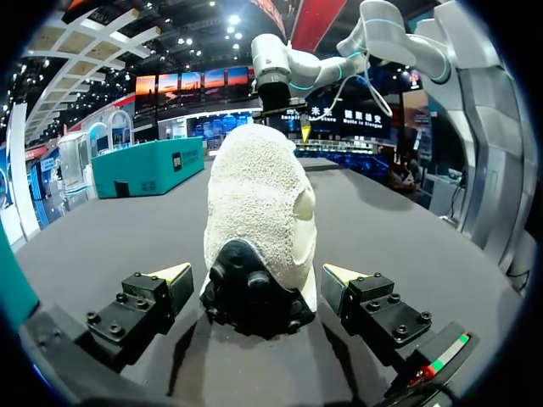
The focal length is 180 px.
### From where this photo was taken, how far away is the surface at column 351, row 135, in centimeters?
233.2

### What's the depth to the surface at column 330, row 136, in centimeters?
233.1

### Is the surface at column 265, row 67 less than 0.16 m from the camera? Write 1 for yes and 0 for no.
0

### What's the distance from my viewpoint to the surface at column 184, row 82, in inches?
147.4

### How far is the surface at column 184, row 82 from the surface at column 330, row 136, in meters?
4.183

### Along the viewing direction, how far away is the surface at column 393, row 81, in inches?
86.8

